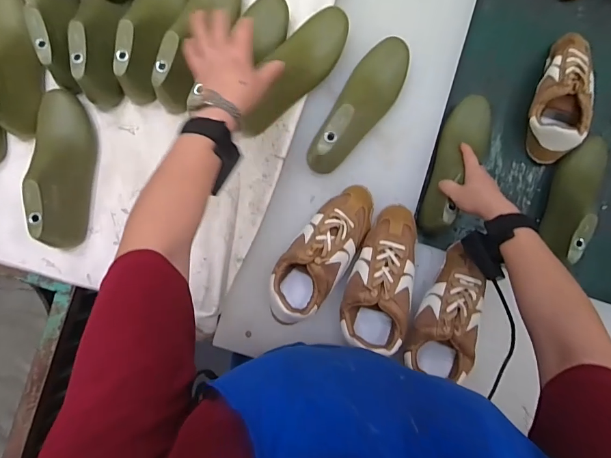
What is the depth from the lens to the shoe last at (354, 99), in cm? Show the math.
Edge pixels: (400, 37), (321, 173)
True span across the view ~ 23.6 cm
Span in pixels = sqrt((400 - 321)**2 + (173 - 37)**2) = 157 px
Focal length ~ 380 px
Distance = focal length * true span / span in pixels = 380 * 23.6 / 157 = 57.1 cm
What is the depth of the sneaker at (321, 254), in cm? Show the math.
Edge pixels: (368, 189), (273, 317)
True span across the view ~ 23.6 cm
Span in pixels = sqrt((368 - 273)**2 + (317 - 189)**2) = 159 px
Distance = focal length * true span / span in pixels = 380 * 23.6 / 159 = 56.4 cm
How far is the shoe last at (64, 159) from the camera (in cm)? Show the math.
Edge pixels: (69, 91), (49, 246)
True span across the view ~ 22.9 cm
Span in pixels = sqrt((69 - 49)**2 + (246 - 91)**2) = 156 px
Distance = focal length * true span / span in pixels = 380 * 22.9 / 156 = 55.8 cm
